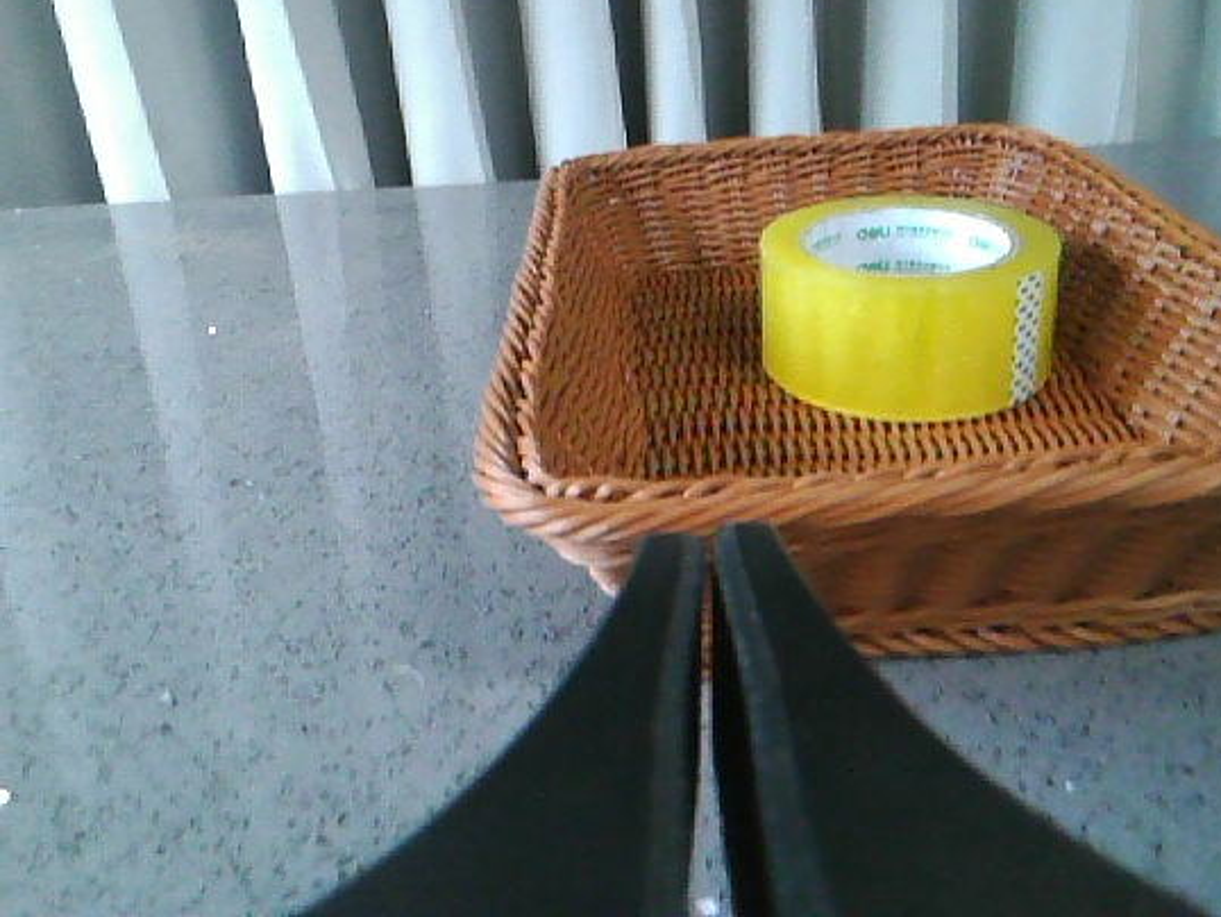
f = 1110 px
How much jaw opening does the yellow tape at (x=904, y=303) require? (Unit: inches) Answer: The yellow tape at (x=904, y=303) is roughly 4.1 inches across.
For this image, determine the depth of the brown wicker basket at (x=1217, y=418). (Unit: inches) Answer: The camera is separated from the brown wicker basket at (x=1217, y=418) by 13.5 inches.
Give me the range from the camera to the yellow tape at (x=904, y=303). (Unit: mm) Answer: The yellow tape at (x=904, y=303) has a depth from the camera of 374 millimetres.
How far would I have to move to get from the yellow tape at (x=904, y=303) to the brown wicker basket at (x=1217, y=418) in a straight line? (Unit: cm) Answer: As the crow flies, the yellow tape at (x=904, y=303) to the brown wicker basket at (x=1217, y=418) is 10.2 centimetres.
